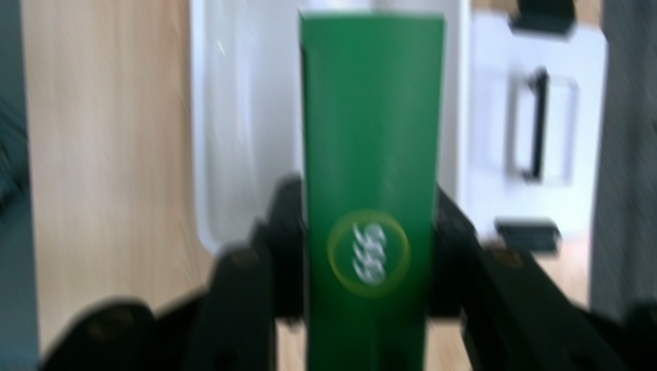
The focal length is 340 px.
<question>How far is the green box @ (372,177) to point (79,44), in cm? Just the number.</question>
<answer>35.0</answer>
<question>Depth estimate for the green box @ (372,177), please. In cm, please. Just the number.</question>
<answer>7.1</answer>
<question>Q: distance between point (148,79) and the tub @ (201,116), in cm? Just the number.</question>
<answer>15.5</answer>
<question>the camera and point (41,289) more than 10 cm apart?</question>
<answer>yes</answer>
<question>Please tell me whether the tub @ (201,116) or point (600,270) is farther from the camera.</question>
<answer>point (600,270)</answer>
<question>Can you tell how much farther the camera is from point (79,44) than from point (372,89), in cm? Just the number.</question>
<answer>23.3</answer>
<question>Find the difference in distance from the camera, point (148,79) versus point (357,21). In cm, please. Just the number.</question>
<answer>24.7</answer>
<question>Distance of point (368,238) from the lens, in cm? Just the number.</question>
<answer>7.3</answer>
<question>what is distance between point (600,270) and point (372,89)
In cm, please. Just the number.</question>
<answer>135.9</answer>
